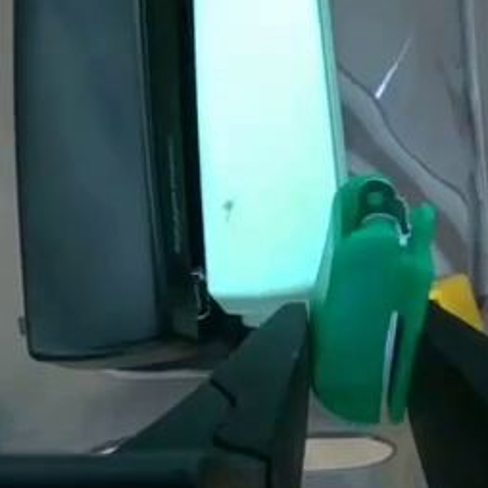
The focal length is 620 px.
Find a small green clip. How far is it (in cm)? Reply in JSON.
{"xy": [377, 266], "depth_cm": 8.9}
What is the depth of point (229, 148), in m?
0.128
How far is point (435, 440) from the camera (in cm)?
8.6
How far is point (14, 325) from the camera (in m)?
0.187
